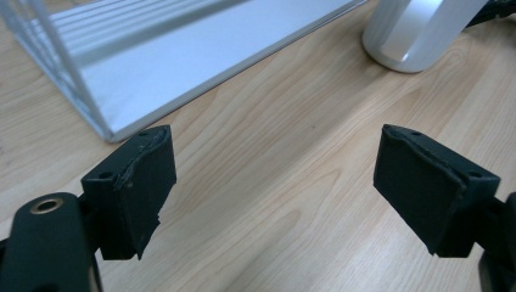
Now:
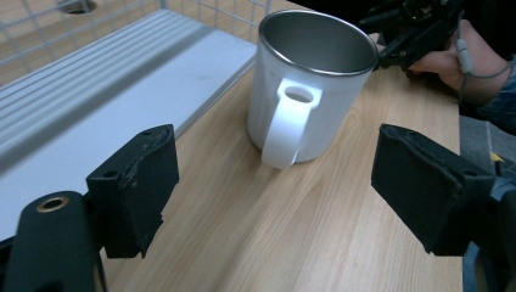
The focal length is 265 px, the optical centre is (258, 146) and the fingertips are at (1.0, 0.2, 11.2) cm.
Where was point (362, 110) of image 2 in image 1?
[466, 52]
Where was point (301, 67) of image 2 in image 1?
out of view
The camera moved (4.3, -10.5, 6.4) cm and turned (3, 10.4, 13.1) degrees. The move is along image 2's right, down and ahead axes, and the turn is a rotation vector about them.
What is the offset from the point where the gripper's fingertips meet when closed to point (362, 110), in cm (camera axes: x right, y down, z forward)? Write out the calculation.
Match in image 1: (466, 52)
Lens distortion: small
Corrected for the turn = (466, 52) rotated by (-3, -10.4, -13.1) degrees = (374, 42)
Disparity in y = 42 - 110 = -68 px
Pixels from centre = 42 - 146 = -104 px
Depth = (focal length × move down - pixels from centre × move ahead) / disparity = (265 × (-10.5) - (-104) × 6.4) / (-68) = (-2782.5 - (-665.6)) / (-68) = -2116.9 / (-68) = 31.1 cm
Right of the camera = (x - centre x) × depth / focal length = (362 - 258) × 31.1 / 265 = 12.2 cm
Down from the camera = (y - centre y) × depth / focal length = (110 - 146) × 31.1 / 265 = -4.2 cm
From the fingertips = (right, down, depth) - fingertips = (12.2, -4.2, 31.1) - (1.0, 0.2, 11.2) = (11.2, -4.4, 19.9) cm
Between the fingers? no
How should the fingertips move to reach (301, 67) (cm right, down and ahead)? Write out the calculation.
Match in image 1: out of view, so can't triangulate
Depth by eye ≈ 16.9 cm
Right of the camera = (x - centre x) × depth / focal length = (301 - 258) × 16.9 / 265 = 2.7 cm
Down from the camera = (y - centre y) × depth / focal length = (67 - 146) × 16.9 / 265 = -5.0 cm
From the fingertips = (right, down, depth) - fingertips = (2.7, -5.0, 16.9) - (1.0, 0.2, 11.2) = (1.7, -5.2, 5.7) cm
Between the fingers? no
